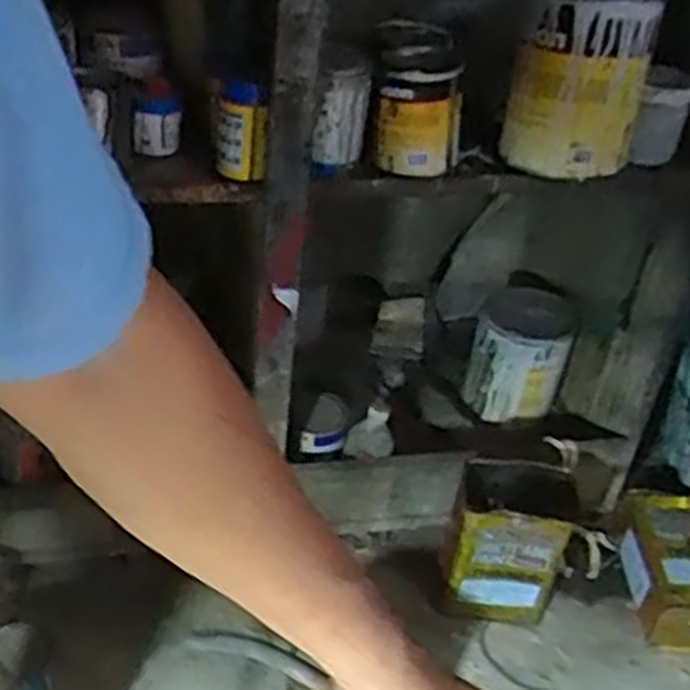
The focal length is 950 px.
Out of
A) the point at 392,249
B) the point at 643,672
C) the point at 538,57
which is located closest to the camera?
the point at 538,57

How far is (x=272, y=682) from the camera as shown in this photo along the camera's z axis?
130.7cm

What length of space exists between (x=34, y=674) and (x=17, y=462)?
300mm

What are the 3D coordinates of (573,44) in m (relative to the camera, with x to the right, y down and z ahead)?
(0.267, -0.352, 1.172)

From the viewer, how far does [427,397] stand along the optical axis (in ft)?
5.785

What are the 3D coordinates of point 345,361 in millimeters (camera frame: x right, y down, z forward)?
(-3, 36, 1906)

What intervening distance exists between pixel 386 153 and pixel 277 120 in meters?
0.166

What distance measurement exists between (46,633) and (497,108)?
991 millimetres

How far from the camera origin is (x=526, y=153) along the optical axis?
1243 millimetres

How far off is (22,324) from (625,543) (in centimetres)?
137.9

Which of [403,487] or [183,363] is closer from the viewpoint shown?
[183,363]

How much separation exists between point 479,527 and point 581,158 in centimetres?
51.0

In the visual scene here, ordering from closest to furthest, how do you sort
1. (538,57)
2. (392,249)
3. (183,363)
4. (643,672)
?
(183,363), (538,57), (643,672), (392,249)

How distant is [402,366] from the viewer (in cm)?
185.6

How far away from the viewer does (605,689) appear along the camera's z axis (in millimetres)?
1392

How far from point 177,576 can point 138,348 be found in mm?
1011

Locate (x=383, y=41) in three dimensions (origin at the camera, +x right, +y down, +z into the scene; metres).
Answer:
(0.050, -0.411, 1.337)

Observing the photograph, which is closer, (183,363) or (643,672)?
(183,363)

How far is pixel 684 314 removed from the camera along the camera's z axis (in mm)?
1445

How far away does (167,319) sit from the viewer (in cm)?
40.6

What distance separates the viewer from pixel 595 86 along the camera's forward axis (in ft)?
3.803

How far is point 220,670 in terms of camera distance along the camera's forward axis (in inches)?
52.55

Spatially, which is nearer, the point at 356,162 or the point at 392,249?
the point at 356,162
